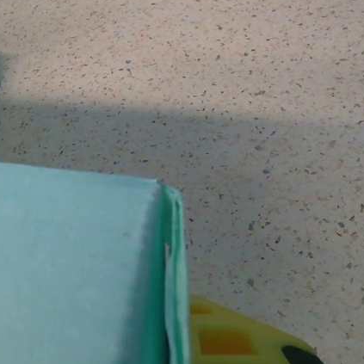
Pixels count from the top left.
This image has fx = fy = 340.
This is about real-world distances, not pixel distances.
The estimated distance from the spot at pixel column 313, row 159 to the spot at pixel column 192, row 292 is 10.8 centimeters.
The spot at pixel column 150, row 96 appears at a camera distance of 25.2 centimeters.
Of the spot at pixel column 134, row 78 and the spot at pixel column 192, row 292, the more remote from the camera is the spot at pixel column 134, row 78.
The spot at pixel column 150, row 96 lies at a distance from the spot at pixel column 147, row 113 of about 1.7 centimeters.
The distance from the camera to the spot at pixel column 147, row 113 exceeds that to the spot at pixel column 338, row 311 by 7.3 centimeters.
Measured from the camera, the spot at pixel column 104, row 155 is 23.4 centimeters away.
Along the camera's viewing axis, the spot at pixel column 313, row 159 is 21.0 centimeters out.
